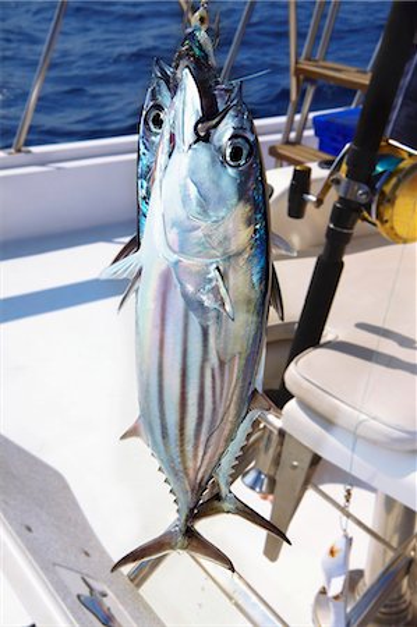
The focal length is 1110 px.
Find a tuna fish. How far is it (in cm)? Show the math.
Location: (202, 305)
Opposite edges: (194, 552), (207, 84)
Apparent size = √((207 − 194)² + (552 − 84)²) = 468 px
Physical size ≈ 45.0 cm
Depth = focal length × physical size ÷ apparent size = 1110 × 45.0 ÷ 468 = 106.7 cm
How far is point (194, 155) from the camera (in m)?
1.055
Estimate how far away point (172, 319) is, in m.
1.061
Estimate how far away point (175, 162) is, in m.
1.052
